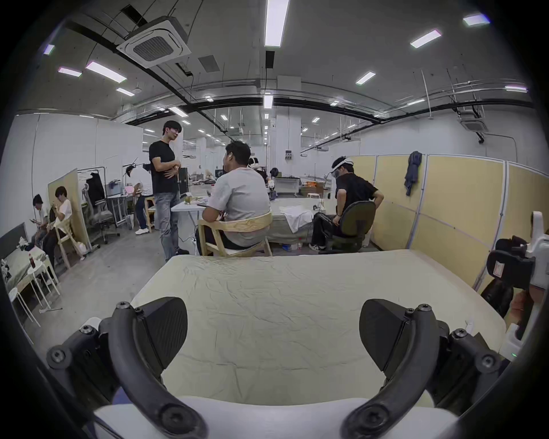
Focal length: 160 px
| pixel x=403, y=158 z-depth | 155 cm |
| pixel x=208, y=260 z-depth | 97 cm |
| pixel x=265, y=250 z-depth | 155 cm |
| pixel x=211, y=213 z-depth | 103 cm |
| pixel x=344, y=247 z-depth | 162 cm |
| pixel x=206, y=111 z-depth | 591 cm |
